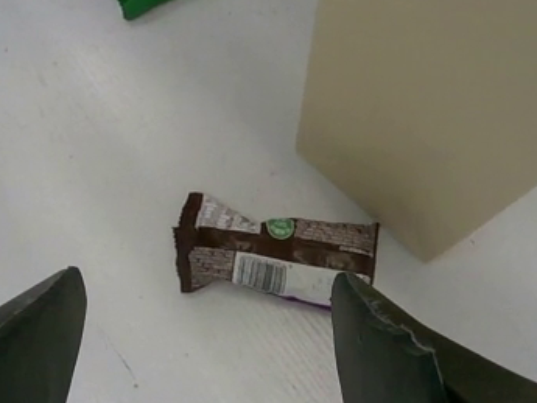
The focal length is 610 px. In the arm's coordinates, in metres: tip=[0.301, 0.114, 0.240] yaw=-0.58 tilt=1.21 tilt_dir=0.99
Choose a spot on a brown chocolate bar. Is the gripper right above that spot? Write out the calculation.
Brown chocolate bar: at (288, 257)
Going straight down, the gripper lands at: (225, 366)
Gap right in the picture ≈ 0.038 m
Gap up in the picture ≈ 0.059 m
Picture right, in the arm's axes = (cos(yaw), sin(yaw)) = (cos(-0.58), sin(-0.58)) = (0.836, -0.548)
Picture up, in the arm's axes = (-sin(yaw), cos(yaw)) = (0.548, 0.836)
Move = gap right · picture right + gap up · picture up = 0.038 · (0.836, -0.548) + 0.059 · (0.548, 0.836) = (0.064, 0.028) m
New position = tip + move = (0.301, 0.114) + (0.064, 0.028) = (0.365, 0.142) m
Length of the move = √(0.064² + 0.028²) = 0.070 m
Lined up (within 0.02 m)? 0.070 ≥ 0.02, so no
